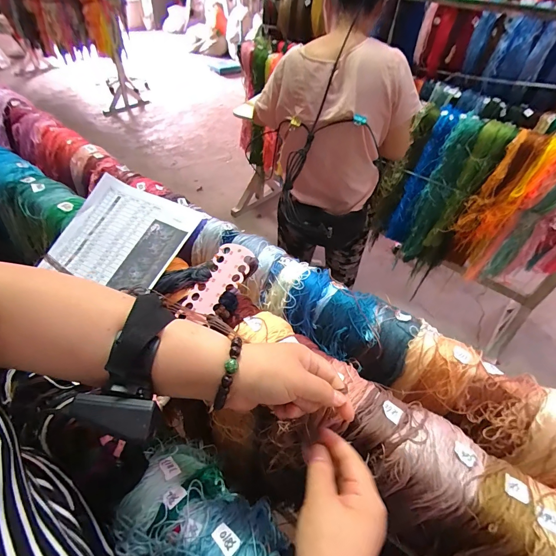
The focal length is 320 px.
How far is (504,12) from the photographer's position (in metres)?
1.27

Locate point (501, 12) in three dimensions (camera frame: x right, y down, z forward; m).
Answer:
(0.855, -1.013, 1.271)

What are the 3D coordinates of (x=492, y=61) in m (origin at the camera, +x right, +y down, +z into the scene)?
(0.866, -0.874, 1.336)

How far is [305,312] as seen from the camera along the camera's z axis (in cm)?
56.5

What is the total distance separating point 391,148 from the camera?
1.04 meters

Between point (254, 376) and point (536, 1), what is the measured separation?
1.73 metres

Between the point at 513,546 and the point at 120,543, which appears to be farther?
the point at 120,543

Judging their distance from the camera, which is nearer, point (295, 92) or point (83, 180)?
point (83, 180)

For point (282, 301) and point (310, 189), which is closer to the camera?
point (282, 301)

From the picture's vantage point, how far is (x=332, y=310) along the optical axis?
54.6 cm

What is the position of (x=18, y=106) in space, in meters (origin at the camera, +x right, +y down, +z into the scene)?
(-0.810, -0.534, 0.998)

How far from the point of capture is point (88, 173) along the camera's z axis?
2.632ft

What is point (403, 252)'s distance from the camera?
178.3 cm

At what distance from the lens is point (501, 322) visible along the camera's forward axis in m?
1.87

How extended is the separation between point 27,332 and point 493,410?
55.5 cm

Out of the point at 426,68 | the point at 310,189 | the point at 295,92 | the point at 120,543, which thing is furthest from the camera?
the point at 426,68

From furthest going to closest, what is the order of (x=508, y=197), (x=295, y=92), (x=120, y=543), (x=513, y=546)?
(x=508, y=197), (x=295, y=92), (x=120, y=543), (x=513, y=546)

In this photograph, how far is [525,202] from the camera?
1300 mm

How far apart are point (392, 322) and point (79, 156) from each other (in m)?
0.87

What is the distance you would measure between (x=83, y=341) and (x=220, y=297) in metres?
0.18

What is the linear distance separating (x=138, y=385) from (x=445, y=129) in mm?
1503

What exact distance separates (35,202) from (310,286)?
1.739ft

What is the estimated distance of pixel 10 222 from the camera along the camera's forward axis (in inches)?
26.42
